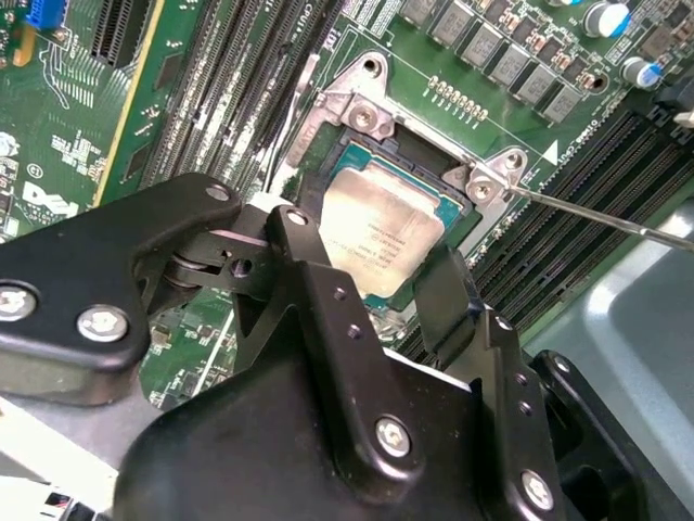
- Which is more close to camera, the spot at <59, 422> or the spot at <590, 277>?
- the spot at <59, 422>
- Is the cpu at <382, 230> located more distant from the camera compared to the spot at <137, 18>?
- yes
- How far back from the lens is the spot at <330, 467>?
- 6.0 centimetres
- The spot at <467, 226> is it farther from camera than the spot at <191, 41>?
- yes
- distance from the spot at <191, 41> to the cpu at <382, 230>?
- 8.2 centimetres
- Is the camera more than 10 centimetres away from the spot at <574, 29>?
- yes
